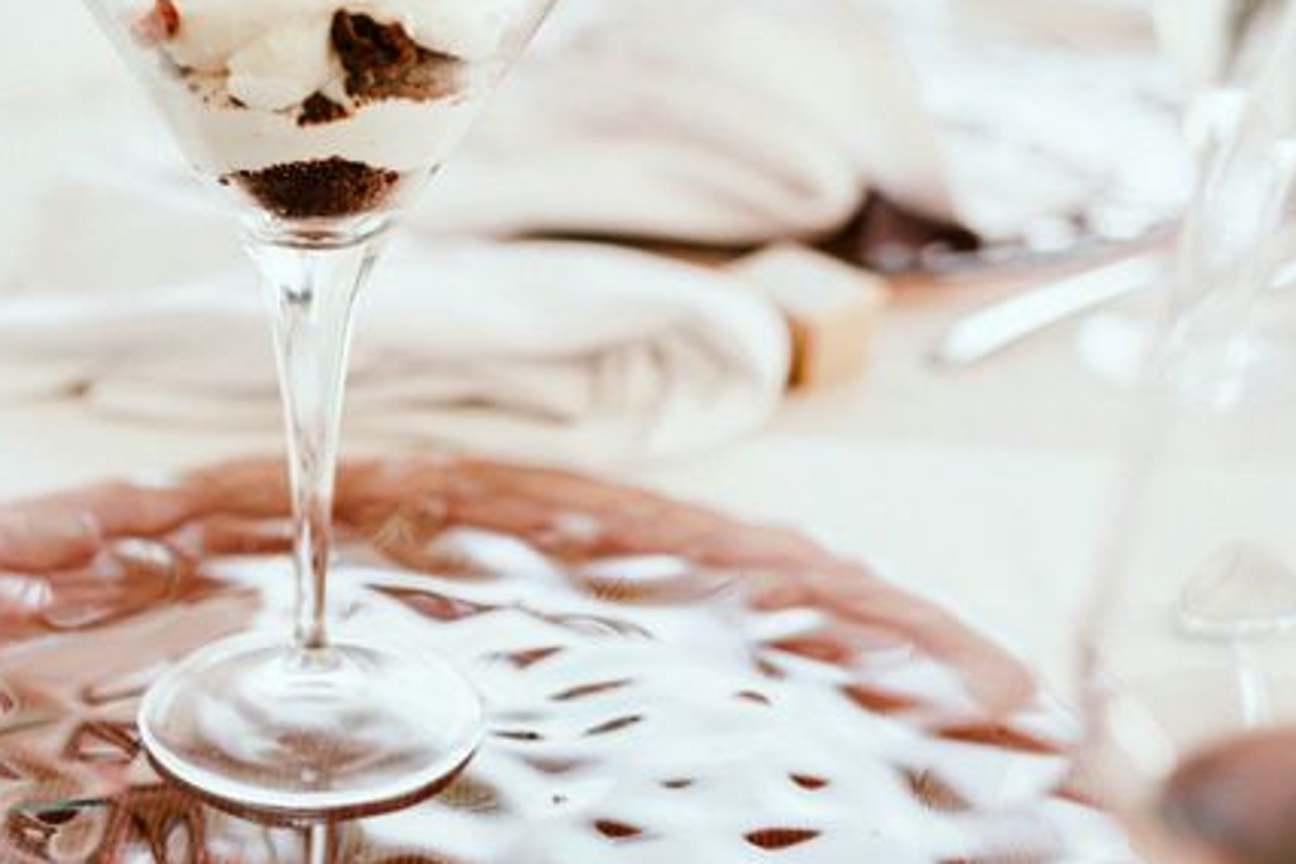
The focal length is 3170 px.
<question>Work out how long the glass stem located at 311,393 is. Reply in plain English.</question>
<answer>It's about 0.080m long.</answer>
<question>Measure the width of the glass stem located at 311,393 from the image. Reply in plain English.</question>
<answer>I'd say 0.012m.</answer>
<question>Tell me how far into the scene the silver knife located at 1041,308 sits, measured from the camera. Reply in plain English.</question>
<answer>0.844m, roughly.</answer>
